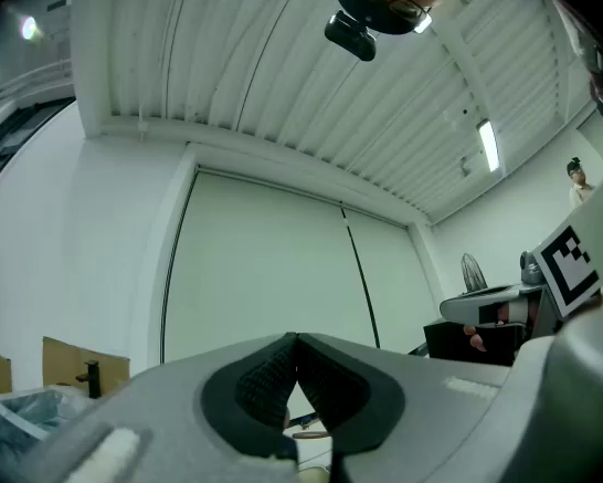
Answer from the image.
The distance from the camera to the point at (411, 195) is two hundred seventy centimetres.
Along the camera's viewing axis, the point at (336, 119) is one hundred fifty-five centimetres out.
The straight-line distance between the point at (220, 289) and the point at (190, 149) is one hundred twenty-six centimetres.
